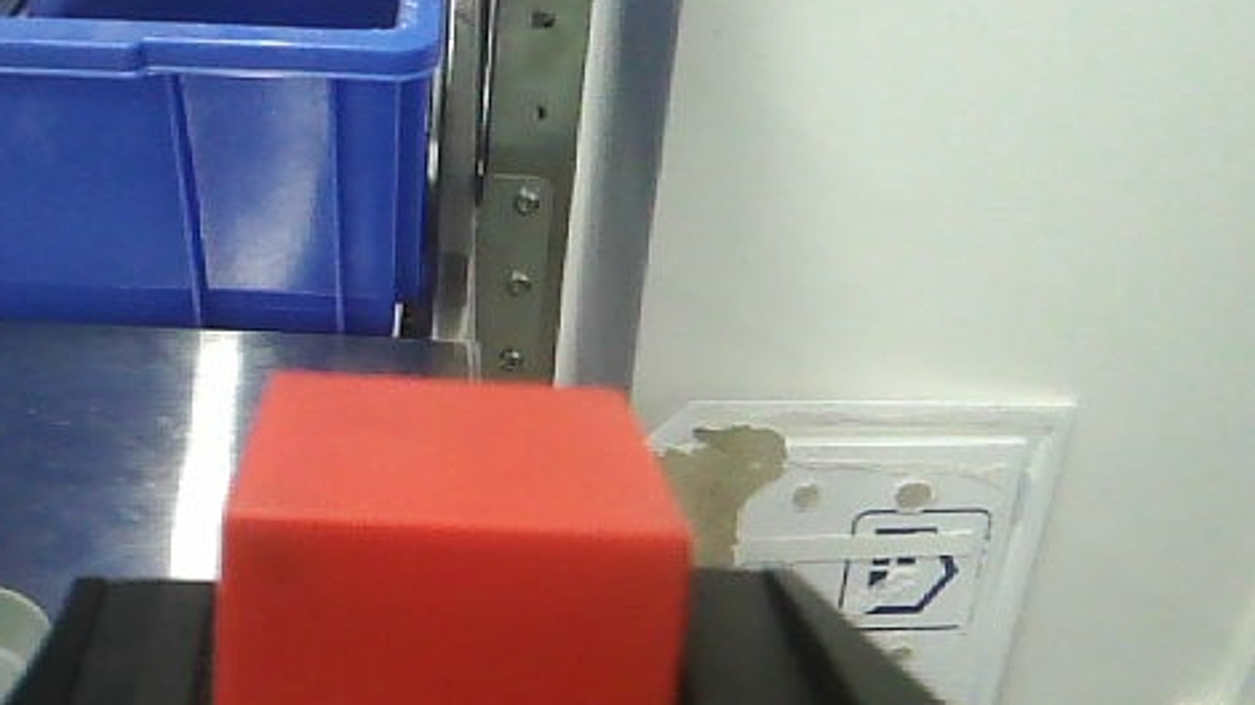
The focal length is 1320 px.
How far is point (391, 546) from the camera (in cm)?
8.8
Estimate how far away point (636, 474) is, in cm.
9.9
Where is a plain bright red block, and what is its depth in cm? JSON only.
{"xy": [452, 583], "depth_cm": 8.9}
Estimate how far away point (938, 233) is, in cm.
77.6
